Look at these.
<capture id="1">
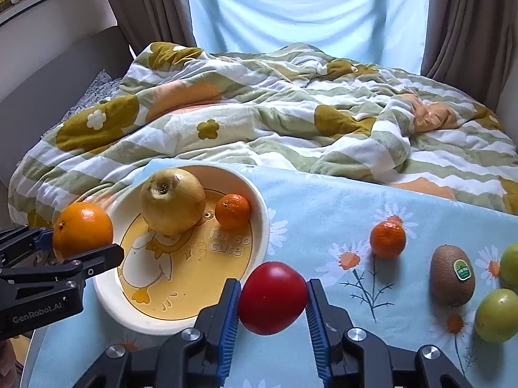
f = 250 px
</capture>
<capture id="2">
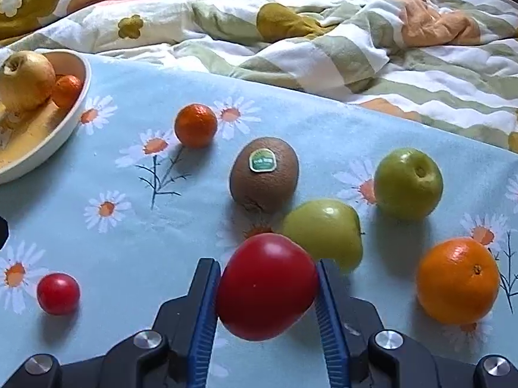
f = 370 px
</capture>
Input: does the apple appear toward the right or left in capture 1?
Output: left
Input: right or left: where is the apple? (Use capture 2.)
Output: right
